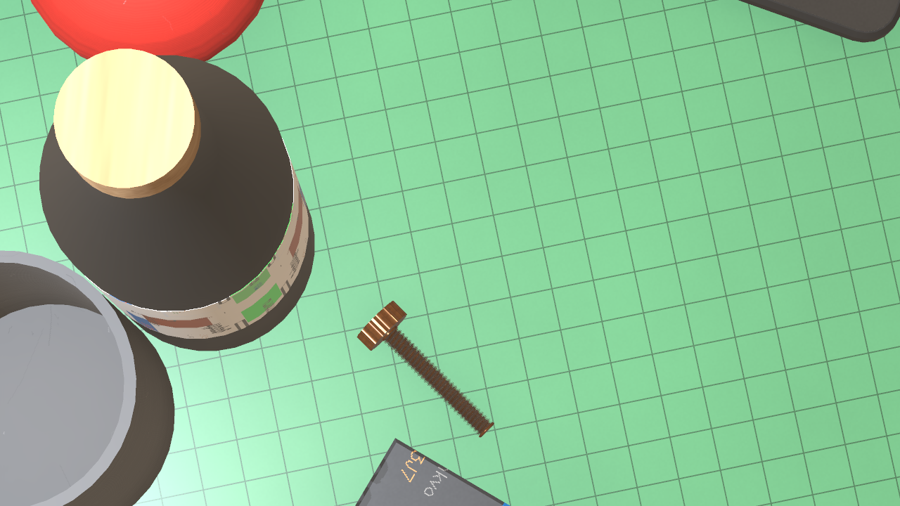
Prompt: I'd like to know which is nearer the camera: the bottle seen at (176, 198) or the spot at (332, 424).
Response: The bottle seen at (176, 198).

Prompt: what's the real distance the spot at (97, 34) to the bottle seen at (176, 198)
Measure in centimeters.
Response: 16.3 centimetres.

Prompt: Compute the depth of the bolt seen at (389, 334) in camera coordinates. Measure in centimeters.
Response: 92.9 centimetres.

